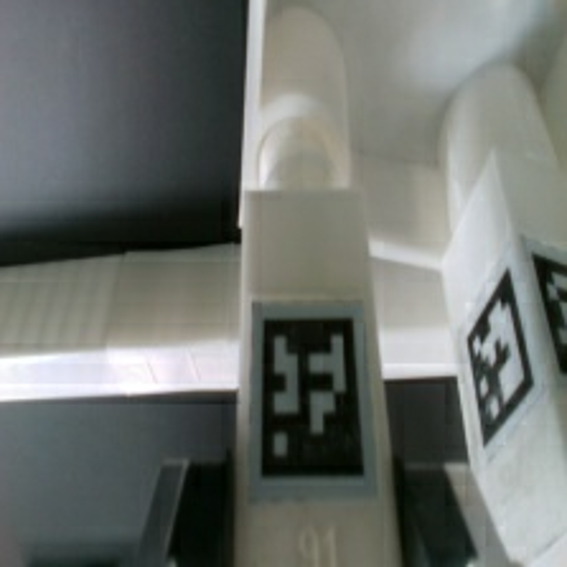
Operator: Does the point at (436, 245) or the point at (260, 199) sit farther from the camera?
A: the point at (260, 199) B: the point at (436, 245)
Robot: B
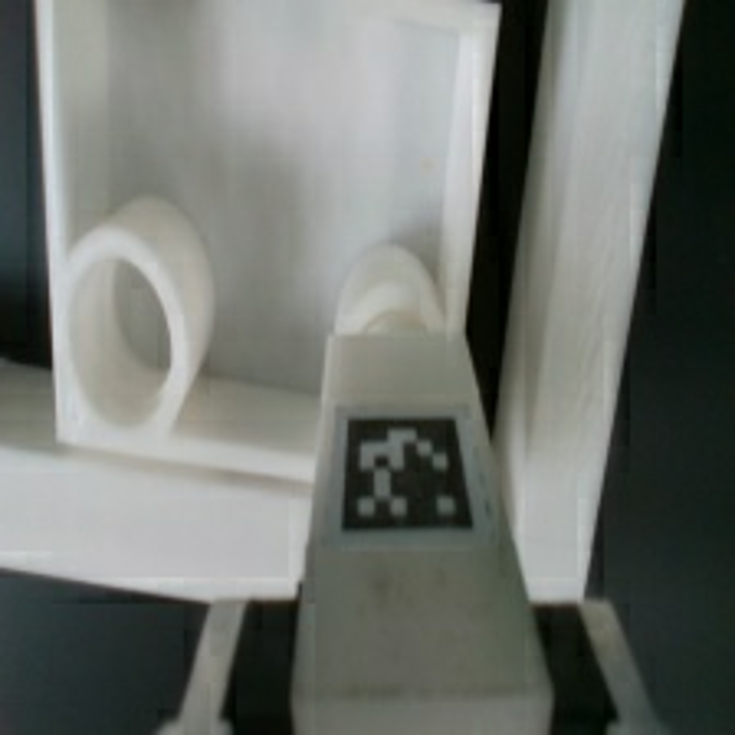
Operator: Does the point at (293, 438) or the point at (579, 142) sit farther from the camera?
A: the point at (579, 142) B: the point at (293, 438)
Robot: B
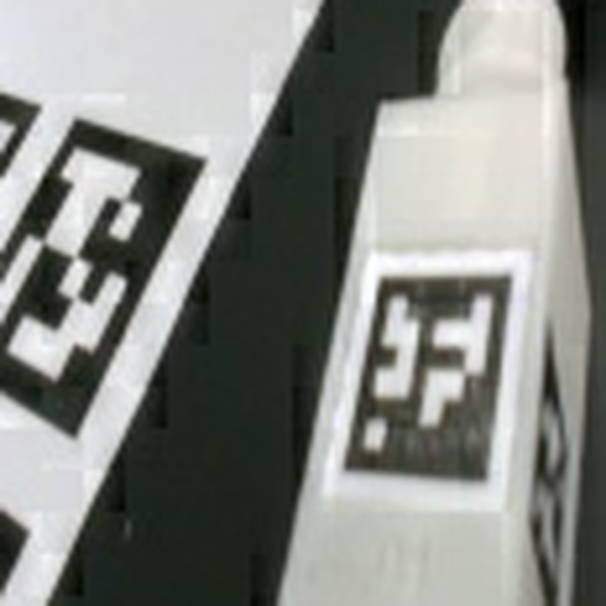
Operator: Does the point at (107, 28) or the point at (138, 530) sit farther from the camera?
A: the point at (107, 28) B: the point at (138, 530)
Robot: A
